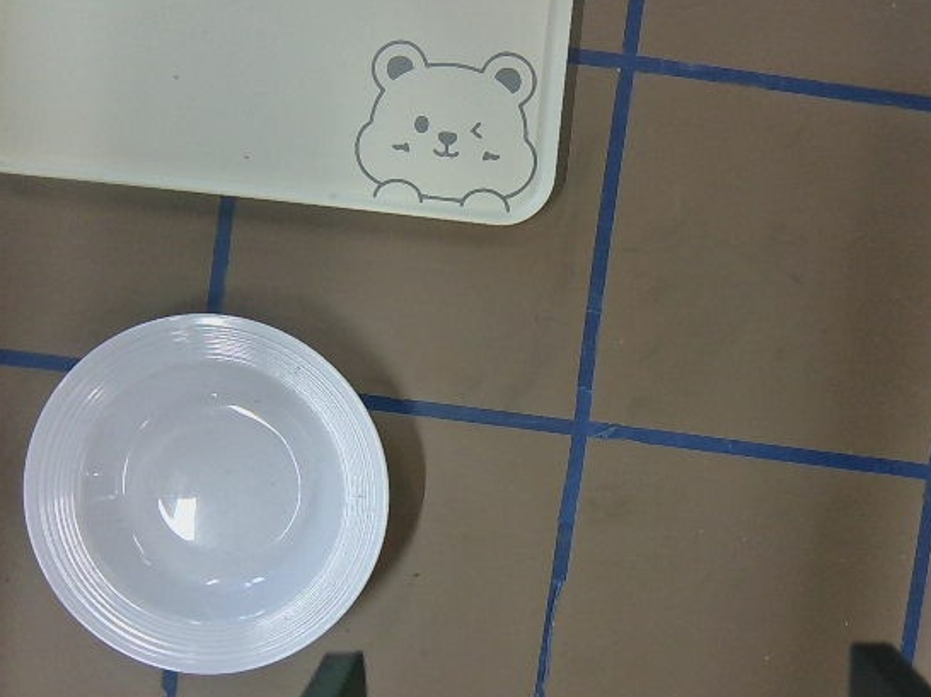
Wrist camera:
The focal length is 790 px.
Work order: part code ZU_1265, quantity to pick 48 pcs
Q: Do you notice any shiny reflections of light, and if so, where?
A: Yes, on the glossy round dish.
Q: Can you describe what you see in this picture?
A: An empty white round dish and a pale tray with a winking cartoon bear printed in its corner sit on a brown surface marked with a grid of blue lines.
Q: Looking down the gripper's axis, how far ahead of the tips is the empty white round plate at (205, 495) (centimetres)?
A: 34 cm
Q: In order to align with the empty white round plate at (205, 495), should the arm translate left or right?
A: left
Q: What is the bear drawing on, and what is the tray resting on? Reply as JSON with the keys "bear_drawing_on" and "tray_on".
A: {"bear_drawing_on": "the tray", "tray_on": "the brown surface with blue lines"}
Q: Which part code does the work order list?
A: ZU_1265
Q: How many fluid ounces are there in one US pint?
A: 16 fluid ounces
